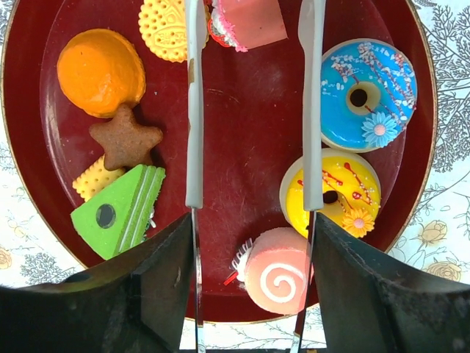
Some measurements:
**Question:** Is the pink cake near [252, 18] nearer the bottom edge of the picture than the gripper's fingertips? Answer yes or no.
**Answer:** no

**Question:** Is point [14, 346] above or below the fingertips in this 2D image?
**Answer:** below

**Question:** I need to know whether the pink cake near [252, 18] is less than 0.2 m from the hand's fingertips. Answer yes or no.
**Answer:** yes

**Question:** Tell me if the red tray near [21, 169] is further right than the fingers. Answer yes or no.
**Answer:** no

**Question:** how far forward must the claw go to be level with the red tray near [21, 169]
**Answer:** 81 mm

